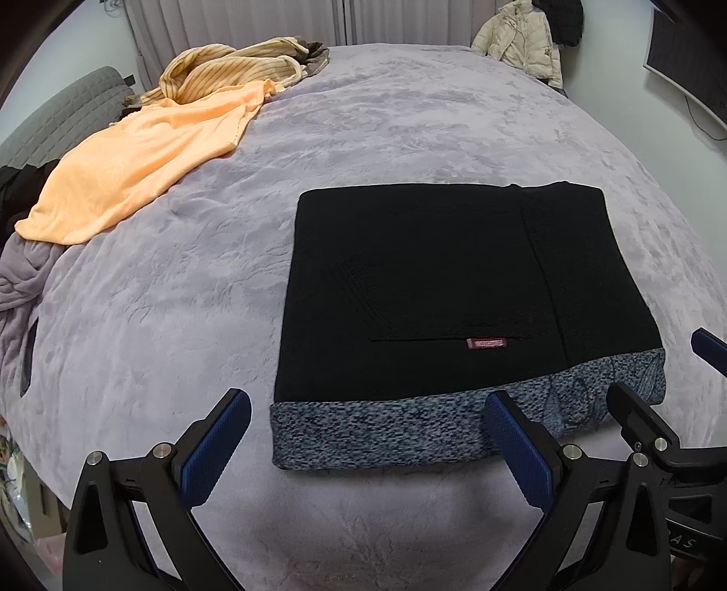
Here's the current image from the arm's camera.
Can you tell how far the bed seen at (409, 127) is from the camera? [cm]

Around 33.6 centimetres.

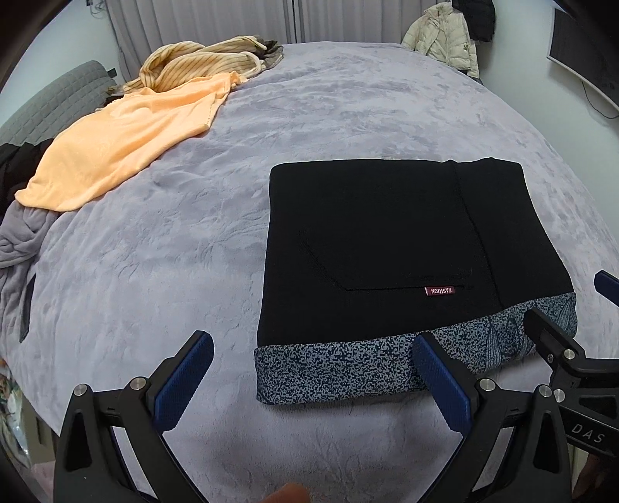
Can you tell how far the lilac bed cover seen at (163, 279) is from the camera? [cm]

Around 20.9 centimetres.

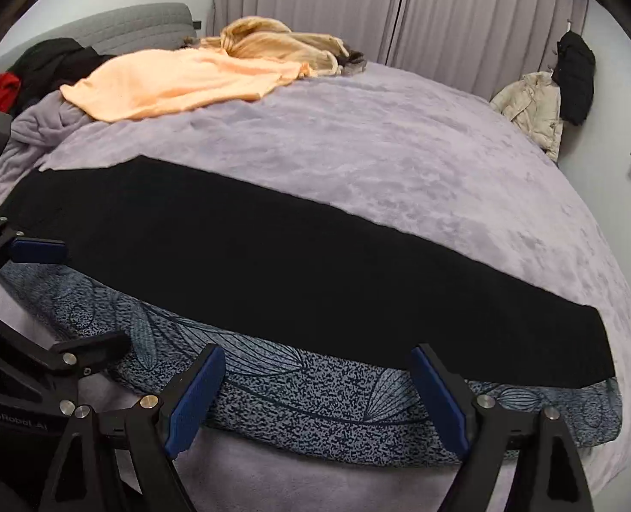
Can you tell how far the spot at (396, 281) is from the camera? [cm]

Around 17.0 centimetres.

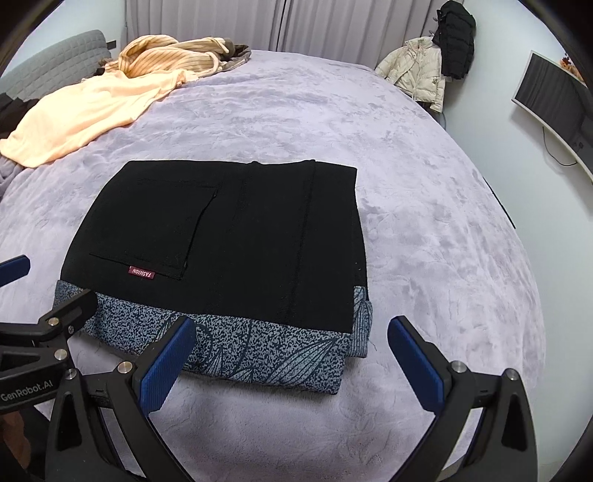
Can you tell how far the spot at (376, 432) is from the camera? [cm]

Around 12.5 centimetres.

